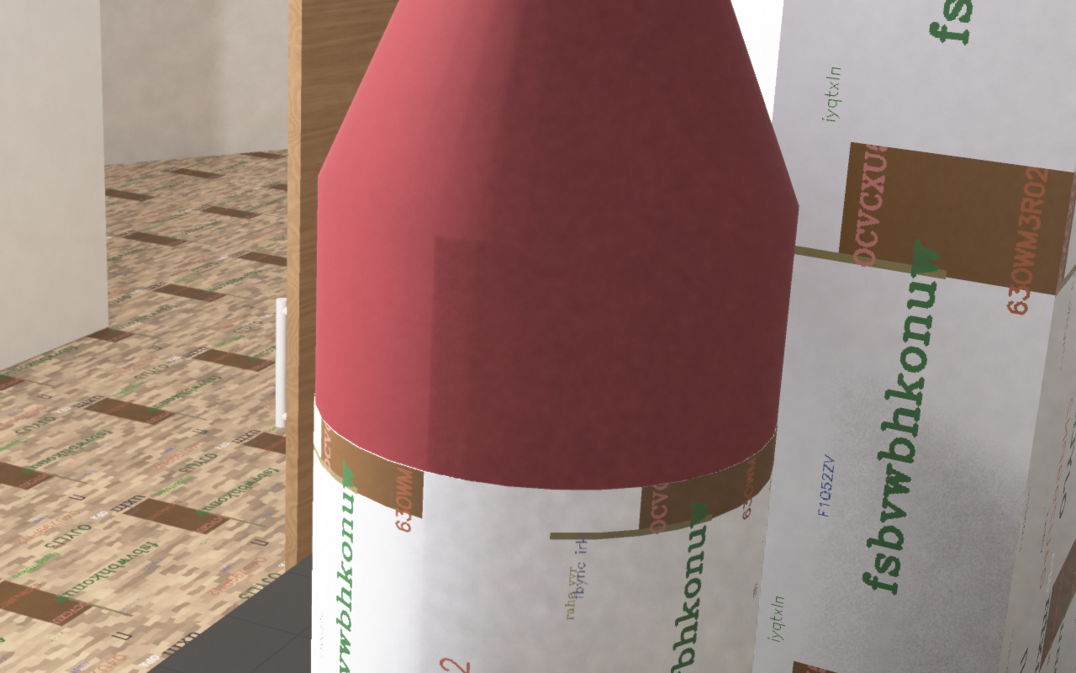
Operator: What is the distance between the camera and the spot at pixel 503,640?
A) 24.9 centimeters
B) 16.0 centimeters
Robot: A
Operator: What distance separates the spot at pixel 560,644 from the camera?
A) 4.0 centimeters
B) 7.4 centimeters
C) 24.9 centimeters
D) 13.6 centimeters
Robot: C
Operator: The spot at pixel 41,181 — depth?
A) 251.3 centimeters
B) 171.3 centimeters
C) 116.8 centimeters
D) 79.6 centimeters
Robot: A
Operator: Depth of the spot at pixel 330,490 from the viewer?
A) 14.5 centimeters
B) 8.0 centimeters
C) 47.6 centimeters
D) 26.3 centimeters
Robot: D
